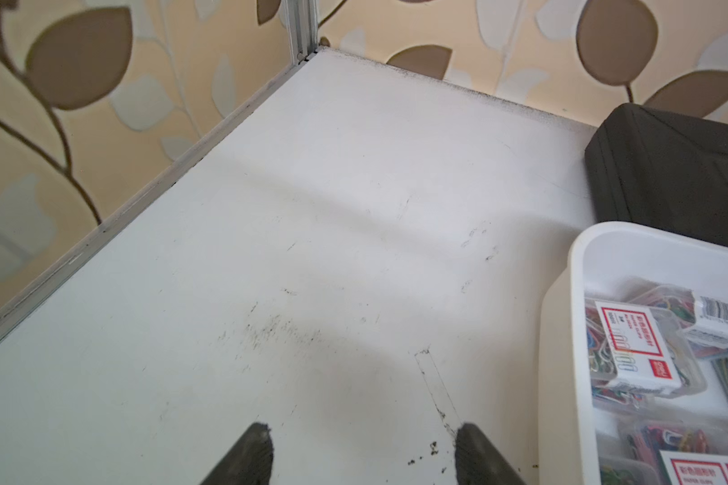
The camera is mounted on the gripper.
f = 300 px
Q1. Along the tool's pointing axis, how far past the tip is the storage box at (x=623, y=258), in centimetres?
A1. Around 14.1 centimetres.

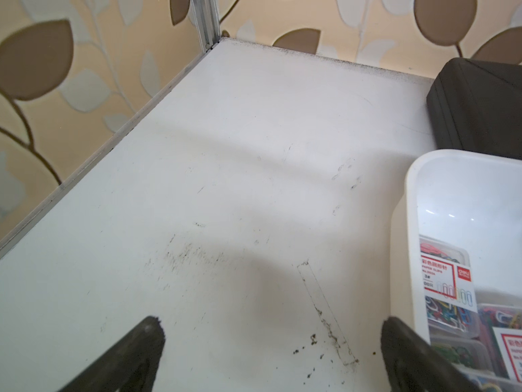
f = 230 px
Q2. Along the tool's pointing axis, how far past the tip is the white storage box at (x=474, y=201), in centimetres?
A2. Around 13.6 centimetres.

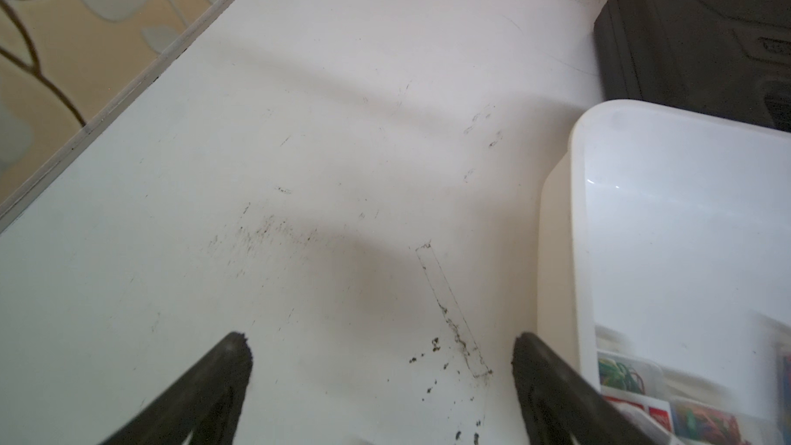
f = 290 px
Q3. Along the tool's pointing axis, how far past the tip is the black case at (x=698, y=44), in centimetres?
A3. Around 19.4 centimetres.

